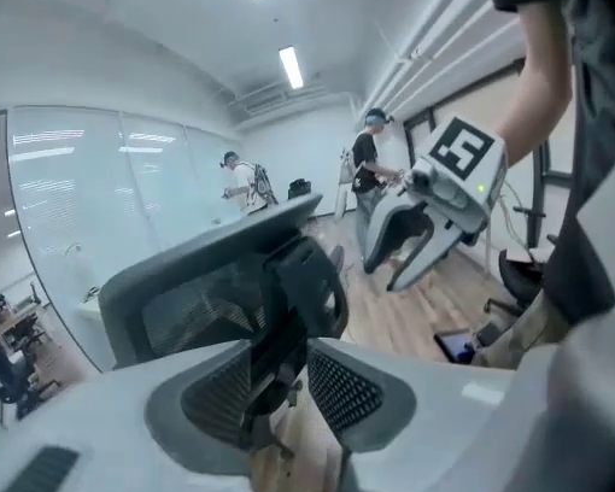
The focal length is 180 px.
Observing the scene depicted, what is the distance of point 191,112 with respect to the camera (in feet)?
6.96

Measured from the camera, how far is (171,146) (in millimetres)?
1801

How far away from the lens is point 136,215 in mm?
1324

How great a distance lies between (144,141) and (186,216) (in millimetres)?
1054

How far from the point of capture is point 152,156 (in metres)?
1.52

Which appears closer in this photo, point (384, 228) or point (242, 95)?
point (384, 228)

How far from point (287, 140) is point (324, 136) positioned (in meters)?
0.85

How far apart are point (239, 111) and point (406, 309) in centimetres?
470.5

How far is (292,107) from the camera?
344.8 centimetres

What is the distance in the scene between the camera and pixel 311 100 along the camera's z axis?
3321 mm

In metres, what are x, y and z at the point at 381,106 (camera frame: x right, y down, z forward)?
(1.229, -2.178, 2.447)

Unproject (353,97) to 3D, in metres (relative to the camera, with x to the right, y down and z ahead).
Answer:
(1.107, -3.228, 3.370)

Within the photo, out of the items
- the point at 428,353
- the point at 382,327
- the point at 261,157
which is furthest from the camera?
the point at 261,157

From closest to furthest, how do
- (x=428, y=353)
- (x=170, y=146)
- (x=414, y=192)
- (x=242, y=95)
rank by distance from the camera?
1. (x=414, y=192)
2. (x=428, y=353)
3. (x=170, y=146)
4. (x=242, y=95)

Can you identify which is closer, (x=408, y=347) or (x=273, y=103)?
(x=408, y=347)

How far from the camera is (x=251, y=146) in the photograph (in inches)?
154.37

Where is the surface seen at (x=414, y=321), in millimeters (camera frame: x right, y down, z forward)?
(818, 554, 1246)

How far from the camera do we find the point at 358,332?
1258 millimetres

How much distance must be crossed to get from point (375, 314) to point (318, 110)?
4.22 meters

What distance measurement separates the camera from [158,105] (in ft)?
4.92

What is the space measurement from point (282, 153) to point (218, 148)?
1.54 m

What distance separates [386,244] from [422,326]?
136.1 cm
